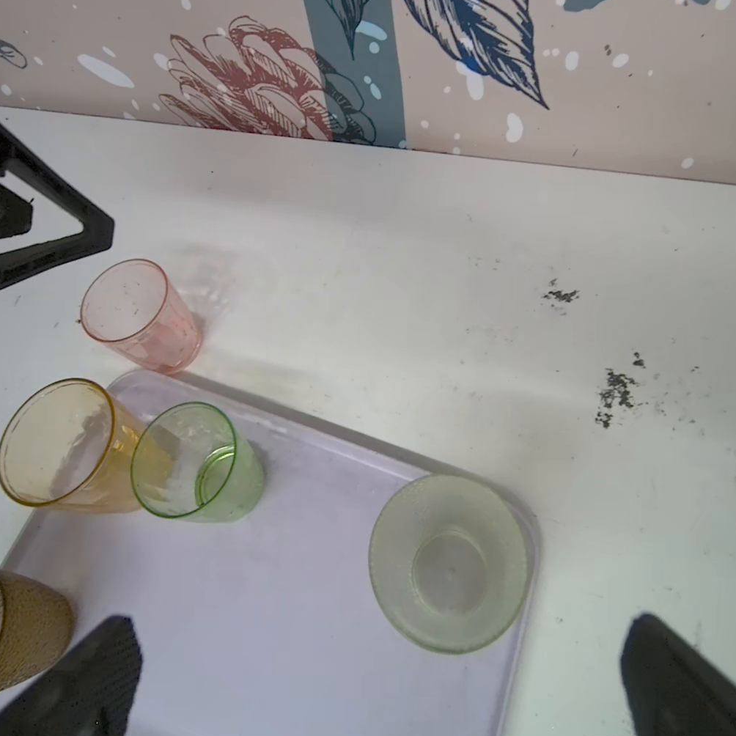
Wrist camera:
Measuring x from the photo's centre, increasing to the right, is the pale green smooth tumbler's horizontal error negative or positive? Negative.
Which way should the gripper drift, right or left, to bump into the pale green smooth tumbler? Left.
